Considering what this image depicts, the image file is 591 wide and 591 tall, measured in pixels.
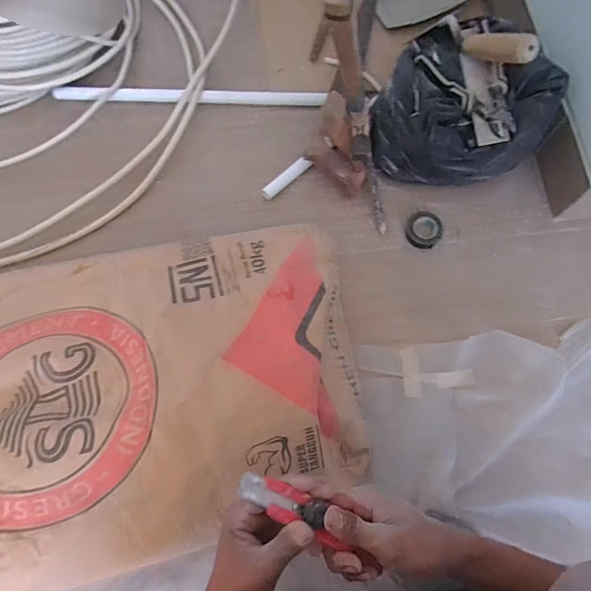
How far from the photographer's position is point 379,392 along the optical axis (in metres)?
0.562

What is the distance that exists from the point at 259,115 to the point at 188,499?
60.6 centimetres

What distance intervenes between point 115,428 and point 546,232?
0.674 m

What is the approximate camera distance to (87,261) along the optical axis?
0.524 meters

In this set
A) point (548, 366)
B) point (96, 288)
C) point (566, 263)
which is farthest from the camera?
point (566, 263)

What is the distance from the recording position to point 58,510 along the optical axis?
1.297ft

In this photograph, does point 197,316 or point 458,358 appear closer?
point 197,316

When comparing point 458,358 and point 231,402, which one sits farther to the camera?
point 458,358

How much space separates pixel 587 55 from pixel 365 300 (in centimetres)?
45.5

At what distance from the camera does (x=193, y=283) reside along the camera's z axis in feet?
1.640

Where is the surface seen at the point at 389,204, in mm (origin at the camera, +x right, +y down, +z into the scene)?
(157, -150, 667)

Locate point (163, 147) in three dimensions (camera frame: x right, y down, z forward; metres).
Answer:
(-0.219, -0.247, 0.700)

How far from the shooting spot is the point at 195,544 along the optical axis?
422mm

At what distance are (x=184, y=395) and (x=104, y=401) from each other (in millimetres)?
83

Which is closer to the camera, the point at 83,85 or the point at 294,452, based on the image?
the point at 294,452

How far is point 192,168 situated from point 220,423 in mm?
448

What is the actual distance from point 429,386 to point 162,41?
76.9cm

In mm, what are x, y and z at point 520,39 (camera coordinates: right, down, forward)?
(274, -310, 489)

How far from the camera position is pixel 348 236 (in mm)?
648

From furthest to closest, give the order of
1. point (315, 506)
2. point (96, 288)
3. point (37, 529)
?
point (96, 288), point (37, 529), point (315, 506)

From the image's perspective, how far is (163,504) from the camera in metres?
0.413

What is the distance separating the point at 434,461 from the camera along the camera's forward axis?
523 millimetres

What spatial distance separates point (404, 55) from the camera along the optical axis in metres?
0.623
